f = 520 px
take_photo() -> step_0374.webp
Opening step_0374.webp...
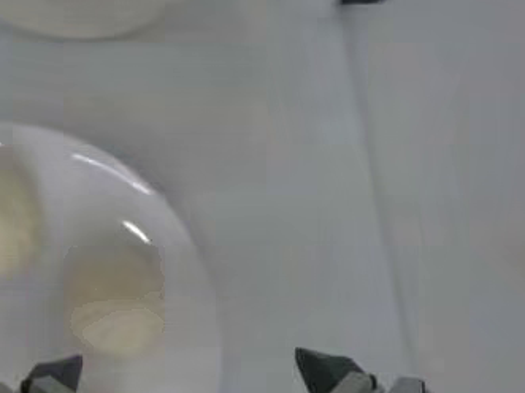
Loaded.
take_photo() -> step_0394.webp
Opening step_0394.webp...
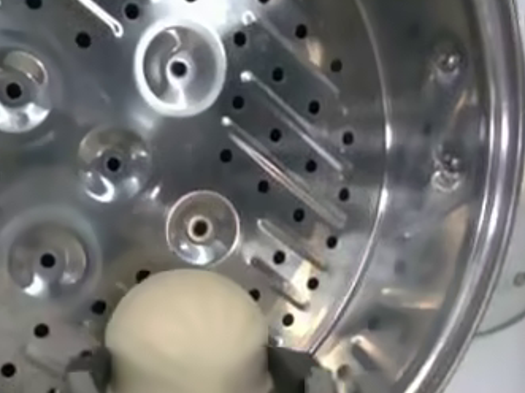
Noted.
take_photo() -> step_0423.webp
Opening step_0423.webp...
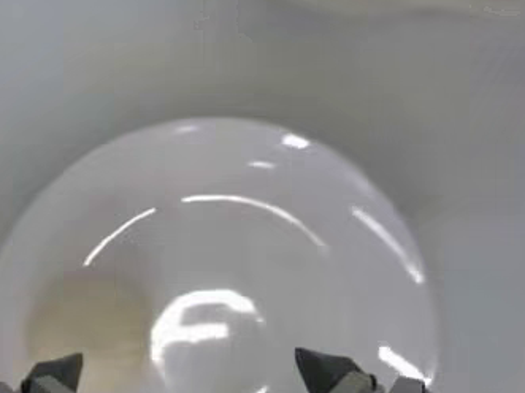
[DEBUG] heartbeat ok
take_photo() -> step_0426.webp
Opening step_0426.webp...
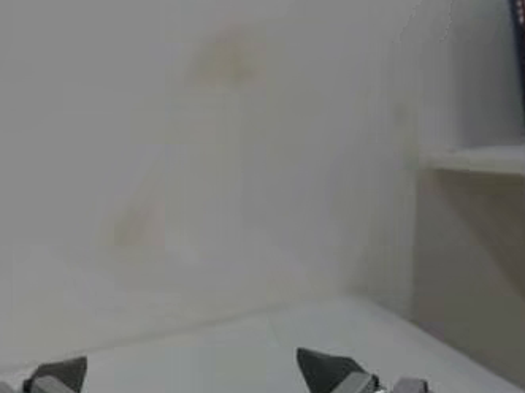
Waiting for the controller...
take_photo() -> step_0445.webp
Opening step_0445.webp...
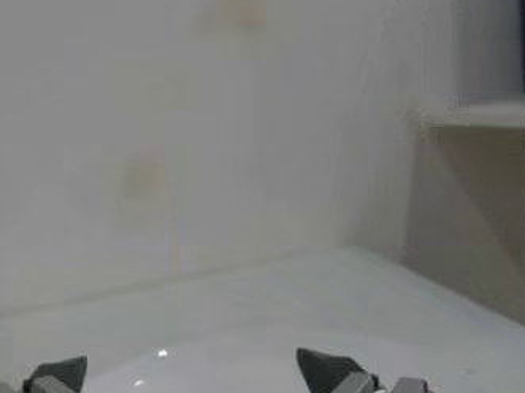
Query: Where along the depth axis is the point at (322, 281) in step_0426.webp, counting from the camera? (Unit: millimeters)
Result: around 682 mm
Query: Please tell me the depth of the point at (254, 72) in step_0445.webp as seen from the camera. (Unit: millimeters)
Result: around 654 mm
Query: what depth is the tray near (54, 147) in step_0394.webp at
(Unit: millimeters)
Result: around 213 mm
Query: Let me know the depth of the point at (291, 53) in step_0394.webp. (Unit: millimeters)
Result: around 258 mm
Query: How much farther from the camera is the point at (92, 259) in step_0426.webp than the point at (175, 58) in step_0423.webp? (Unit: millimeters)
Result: 249 mm
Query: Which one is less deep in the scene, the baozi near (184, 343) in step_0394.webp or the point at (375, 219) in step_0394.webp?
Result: the baozi near (184, 343) in step_0394.webp
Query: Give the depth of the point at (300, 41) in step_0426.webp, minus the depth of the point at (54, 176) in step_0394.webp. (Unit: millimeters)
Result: 433 mm
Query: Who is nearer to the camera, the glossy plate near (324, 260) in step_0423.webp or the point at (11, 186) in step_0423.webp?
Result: the point at (11, 186) in step_0423.webp
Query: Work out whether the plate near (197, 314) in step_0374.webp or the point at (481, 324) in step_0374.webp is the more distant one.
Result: the point at (481, 324) in step_0374.webp
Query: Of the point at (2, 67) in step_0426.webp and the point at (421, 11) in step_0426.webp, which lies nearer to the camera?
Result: the point at (2, 67) in step_0426.webp
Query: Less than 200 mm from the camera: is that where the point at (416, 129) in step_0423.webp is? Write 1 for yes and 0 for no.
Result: 0
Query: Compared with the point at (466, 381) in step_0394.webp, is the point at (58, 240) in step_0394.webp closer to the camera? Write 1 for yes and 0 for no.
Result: 1
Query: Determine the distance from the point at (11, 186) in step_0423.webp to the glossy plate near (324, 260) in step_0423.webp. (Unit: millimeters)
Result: around 217 mm
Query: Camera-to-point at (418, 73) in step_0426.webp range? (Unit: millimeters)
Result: around 690 mm
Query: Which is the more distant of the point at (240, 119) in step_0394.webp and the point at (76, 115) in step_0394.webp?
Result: the point at (240, 119) in step_0394.webp
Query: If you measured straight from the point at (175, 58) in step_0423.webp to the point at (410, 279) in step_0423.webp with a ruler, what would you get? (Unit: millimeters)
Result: around 216 mm
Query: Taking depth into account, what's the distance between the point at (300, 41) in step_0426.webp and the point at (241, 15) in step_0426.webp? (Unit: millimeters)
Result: around 76 mm
